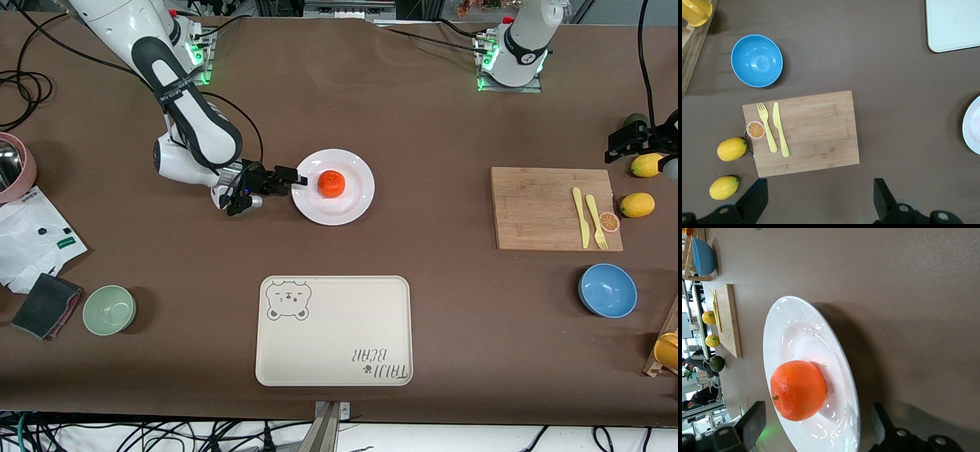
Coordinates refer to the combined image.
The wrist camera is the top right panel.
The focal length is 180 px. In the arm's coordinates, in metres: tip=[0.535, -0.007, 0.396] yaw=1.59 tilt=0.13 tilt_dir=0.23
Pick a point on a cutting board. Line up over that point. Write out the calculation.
Cutting board: pixel (812, 136)
Spot straight below the gripper: (825, 106)
Offset right in the picture ≈ -0.040 m
Offset up in the picture ≈ -0.090 m
Picture right, in the arm's axes = (cos(yaw), sin(yaw)) = (cos(1.59), sin(1.59)) = (-0.019, 1.000)
Picture up, in the arm's axes = (-sin(yaw), cos(yaw)) = (-1.000, -0.019)
Move = offset right · picture right + offset up · picture up = -0.040 · (-0.019, 1.000) + (-0.090) · (-1.000, -0.019) = (0.091, -0.038) m
Target = tip + move = (0.535, -0.007) + (0.091, -0.038) = (0.626, -0.045) m
Distance to move = √(0.091² + (-0.038)²) = 0.099 m
Lined up before the move (within 0.02 m)? 0.099 ≥ 0.02, so no
